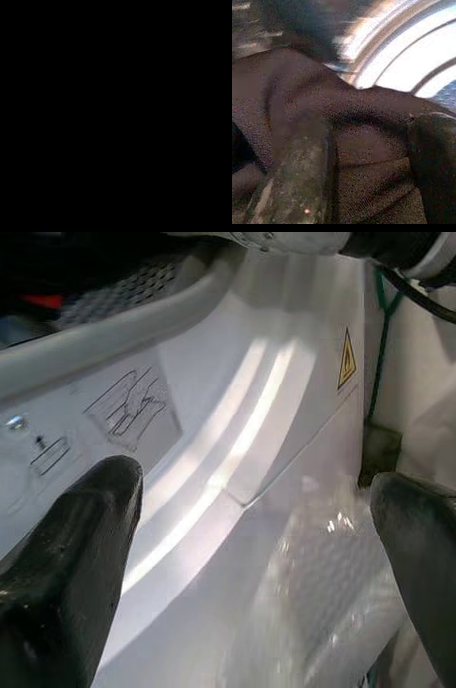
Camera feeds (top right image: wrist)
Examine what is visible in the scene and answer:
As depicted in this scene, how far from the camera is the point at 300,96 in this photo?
0.350 feet

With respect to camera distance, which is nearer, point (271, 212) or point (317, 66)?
point (271, 212)

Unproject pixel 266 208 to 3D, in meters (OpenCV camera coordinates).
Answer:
(-0.015, 0.018, 0.058)

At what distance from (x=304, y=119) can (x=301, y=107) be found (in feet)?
0.055

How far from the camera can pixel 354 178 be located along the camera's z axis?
91 mm

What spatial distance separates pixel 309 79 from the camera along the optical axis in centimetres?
11.3

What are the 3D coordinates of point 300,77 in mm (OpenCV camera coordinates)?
(-16, -13, 112)

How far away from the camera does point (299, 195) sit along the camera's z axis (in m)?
0.060

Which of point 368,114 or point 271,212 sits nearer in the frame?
point 271,212

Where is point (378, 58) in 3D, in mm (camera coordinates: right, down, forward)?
(51, -84, 488)

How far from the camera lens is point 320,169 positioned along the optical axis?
0.067 m

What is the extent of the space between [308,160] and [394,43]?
1.466 feet

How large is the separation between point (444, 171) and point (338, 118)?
1.60 inches

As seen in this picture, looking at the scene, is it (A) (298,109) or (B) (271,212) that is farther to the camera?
(A) (298,109)

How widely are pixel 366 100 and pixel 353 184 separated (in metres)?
0.029

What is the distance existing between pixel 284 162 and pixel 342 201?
2.6 cm

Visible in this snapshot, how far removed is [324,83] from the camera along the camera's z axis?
0.112 metres

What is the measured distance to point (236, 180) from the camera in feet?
0.290

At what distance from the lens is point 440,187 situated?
75 mm

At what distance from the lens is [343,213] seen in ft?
0.281

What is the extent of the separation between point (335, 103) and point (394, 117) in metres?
0.020
